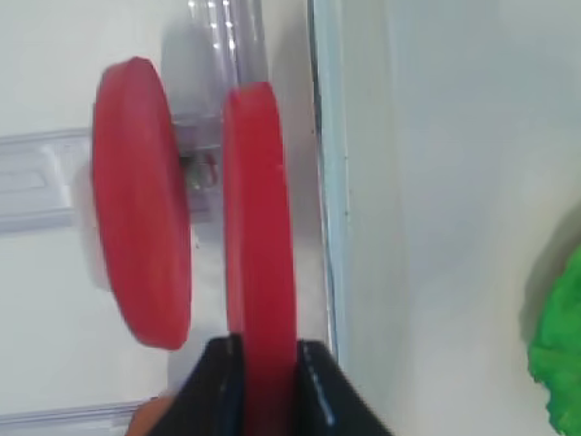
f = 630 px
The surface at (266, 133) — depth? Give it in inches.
It's 4.2 inches away.
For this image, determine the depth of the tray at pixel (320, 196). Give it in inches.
9.0 inches from the camera.
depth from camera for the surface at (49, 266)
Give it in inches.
9.2 inches or so.
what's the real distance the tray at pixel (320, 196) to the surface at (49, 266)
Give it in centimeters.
They're about 10.4 centimeters apart.
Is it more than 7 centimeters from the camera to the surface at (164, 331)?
Yes
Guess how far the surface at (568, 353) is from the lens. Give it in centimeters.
Somewhere near 23.0 centimeters.
